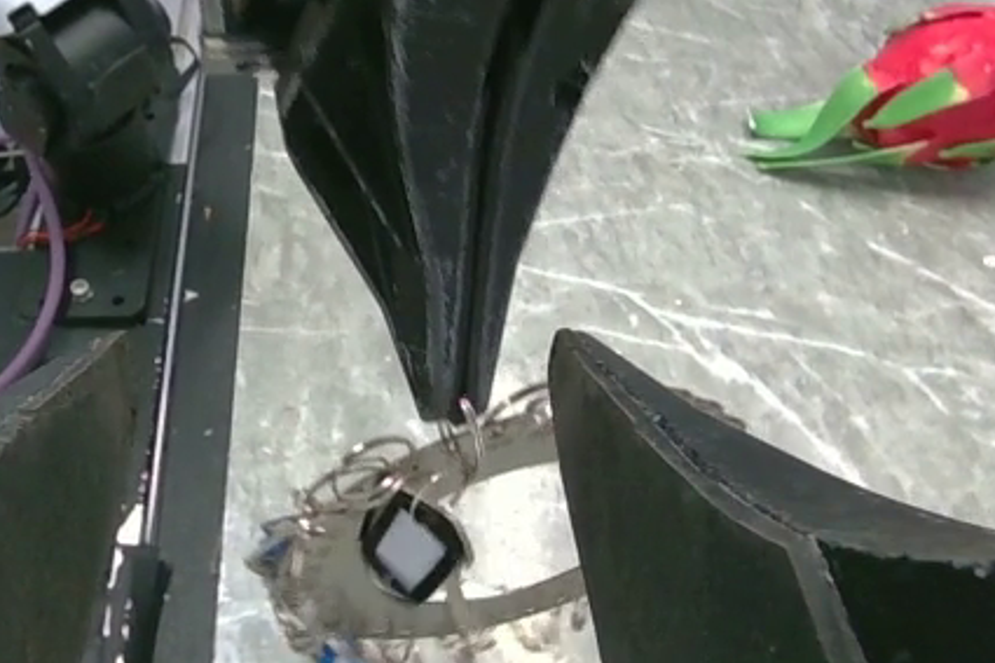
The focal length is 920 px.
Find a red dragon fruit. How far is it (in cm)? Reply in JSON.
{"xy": [965, 87], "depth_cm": 50.6}
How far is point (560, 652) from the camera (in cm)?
40.3
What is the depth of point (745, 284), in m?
0.519
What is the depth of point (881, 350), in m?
0.492
